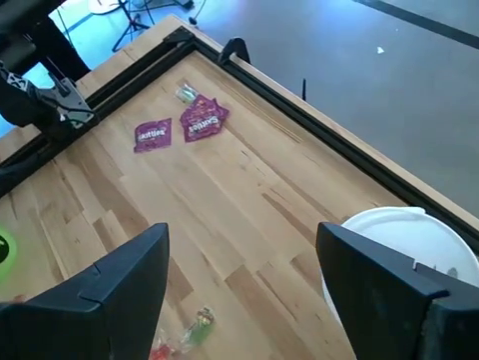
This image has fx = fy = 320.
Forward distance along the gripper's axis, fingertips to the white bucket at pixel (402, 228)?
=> ~21.9 centimeters
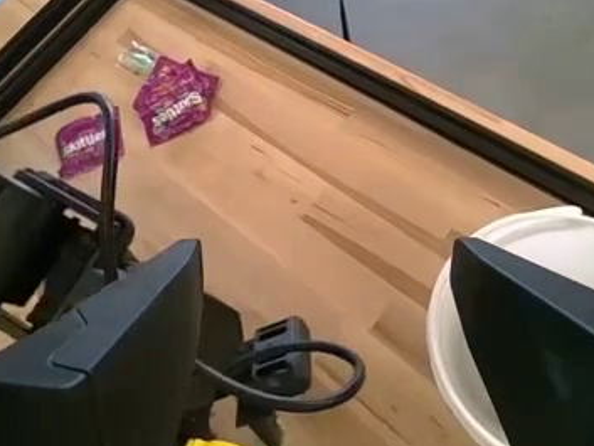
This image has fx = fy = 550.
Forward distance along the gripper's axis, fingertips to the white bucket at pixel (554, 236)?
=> ~20.8 centimeters
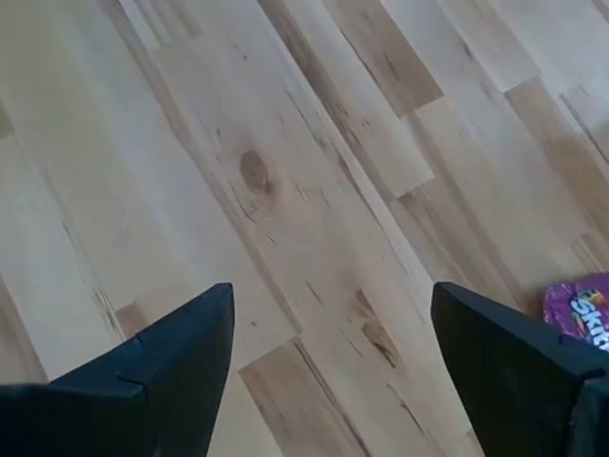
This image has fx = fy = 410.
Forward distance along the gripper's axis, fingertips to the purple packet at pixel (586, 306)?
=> ~13.5 centimeters
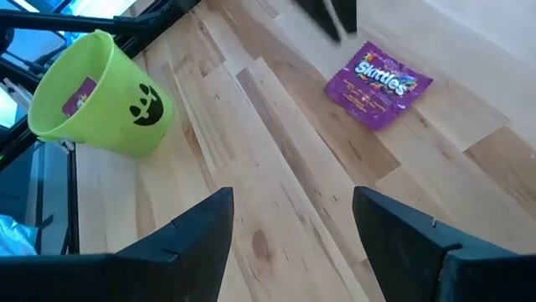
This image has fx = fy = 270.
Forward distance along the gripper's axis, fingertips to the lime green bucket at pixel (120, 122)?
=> ~22.7 centimeters
